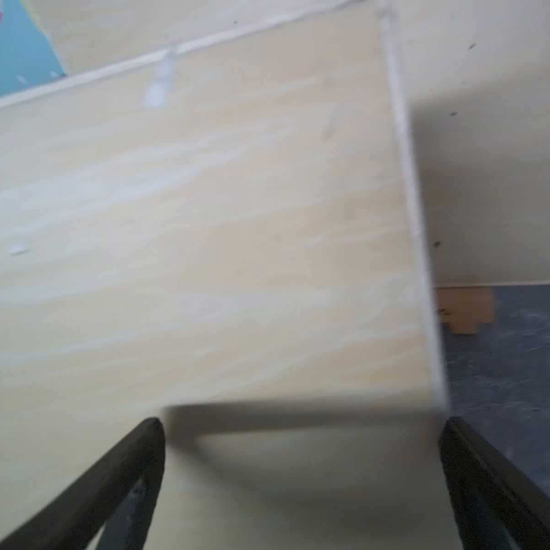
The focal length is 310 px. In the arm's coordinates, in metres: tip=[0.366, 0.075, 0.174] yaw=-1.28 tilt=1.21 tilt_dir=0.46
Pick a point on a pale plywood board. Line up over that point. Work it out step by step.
Pale plywood board: pixel (126, 260)
Spot straight below the gripper: (306, 443)
Offset right in the picture ≈ -0.036 m
Offset up in the picture ≈ 0.039 m
Picture right, in the arm's axes = (cos(yaw), sin(yaw)) = (cos(-1.28), sin(-1.28)) = (0.287, -0.958)
Picture up, in the arm's axes = (-sin(yaw), cos(yaw)) = (0.958, 0.287)
Move = offset right × picture right + offset up × picture up = -0.036 × (0.287, -0.958) + 0.039 × (0.958, 0.287) = (0.027, 0.046) m
Target = tip + move = (0.366, 0.075) + (0.027, 0.046) = (0.393, 0.121) m
Distance to move = √(0.027² + 0.046²) = 0.053 m
Lined up already (within 0.02 m)? 0.053 ≥ 0.02, so no
